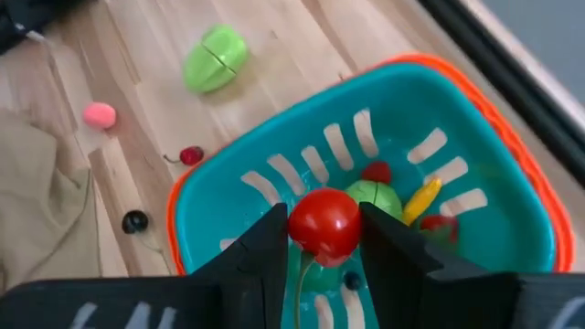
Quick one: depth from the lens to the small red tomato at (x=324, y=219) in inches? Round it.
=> 4 in
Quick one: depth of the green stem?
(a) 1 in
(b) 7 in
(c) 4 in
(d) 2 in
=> (c)
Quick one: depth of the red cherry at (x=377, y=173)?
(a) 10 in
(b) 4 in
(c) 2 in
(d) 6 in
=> (a)
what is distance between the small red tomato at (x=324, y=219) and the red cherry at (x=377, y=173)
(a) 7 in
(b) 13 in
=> (a)
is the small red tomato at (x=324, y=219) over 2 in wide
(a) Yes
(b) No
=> (b)
